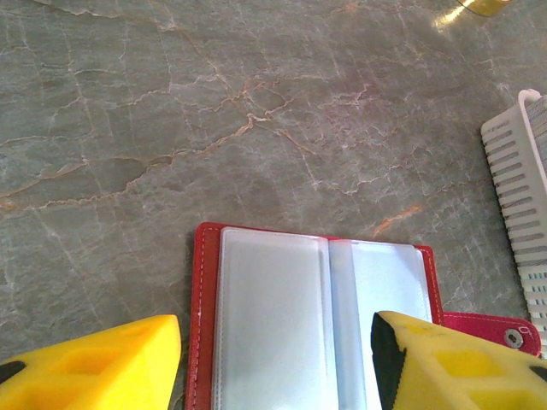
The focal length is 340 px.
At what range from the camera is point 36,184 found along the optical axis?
13.4cm

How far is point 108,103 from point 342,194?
13.7 centimetres

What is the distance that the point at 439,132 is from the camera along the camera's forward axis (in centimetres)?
27.5

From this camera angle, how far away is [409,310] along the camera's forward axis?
194mm

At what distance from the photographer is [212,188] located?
0.169m

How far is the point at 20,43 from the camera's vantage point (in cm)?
14.6

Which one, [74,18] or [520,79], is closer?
[74,18]

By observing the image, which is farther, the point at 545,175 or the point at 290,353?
the point at 545,175

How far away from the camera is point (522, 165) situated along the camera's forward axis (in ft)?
0.869

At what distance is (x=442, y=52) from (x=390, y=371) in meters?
0.329

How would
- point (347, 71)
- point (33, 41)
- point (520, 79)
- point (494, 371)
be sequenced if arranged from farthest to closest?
point (520, 79) > point (347, 71) > point (33, 41) > point (494, 371)

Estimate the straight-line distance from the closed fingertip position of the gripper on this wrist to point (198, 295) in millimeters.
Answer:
58

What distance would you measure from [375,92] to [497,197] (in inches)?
5.77

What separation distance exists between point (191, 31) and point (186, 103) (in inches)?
1.88

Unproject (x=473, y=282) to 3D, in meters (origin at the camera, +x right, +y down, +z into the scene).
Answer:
(0.148, 0.056, 0.242)

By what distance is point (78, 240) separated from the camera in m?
0.135

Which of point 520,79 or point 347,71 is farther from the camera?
point 520,79

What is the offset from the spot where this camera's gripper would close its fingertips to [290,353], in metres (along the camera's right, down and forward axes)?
(0.008, 0.031, 0.056)

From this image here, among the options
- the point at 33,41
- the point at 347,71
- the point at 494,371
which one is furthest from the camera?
the point at 347,71

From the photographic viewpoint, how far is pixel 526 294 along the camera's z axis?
0.858 feet

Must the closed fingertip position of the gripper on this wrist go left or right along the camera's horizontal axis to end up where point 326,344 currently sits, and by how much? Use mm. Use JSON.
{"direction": "right", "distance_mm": 26}

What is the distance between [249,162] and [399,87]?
6.26 inches

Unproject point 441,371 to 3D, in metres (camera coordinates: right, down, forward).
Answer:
(0.031, 0.030, 0.061)

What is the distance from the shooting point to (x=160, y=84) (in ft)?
0.562

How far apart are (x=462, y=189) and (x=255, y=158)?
0.183 metres

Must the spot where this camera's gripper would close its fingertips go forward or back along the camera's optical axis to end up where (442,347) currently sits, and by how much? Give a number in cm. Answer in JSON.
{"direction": "back", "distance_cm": 2.5}

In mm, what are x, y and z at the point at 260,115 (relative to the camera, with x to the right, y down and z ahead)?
(-5, -52, 195)
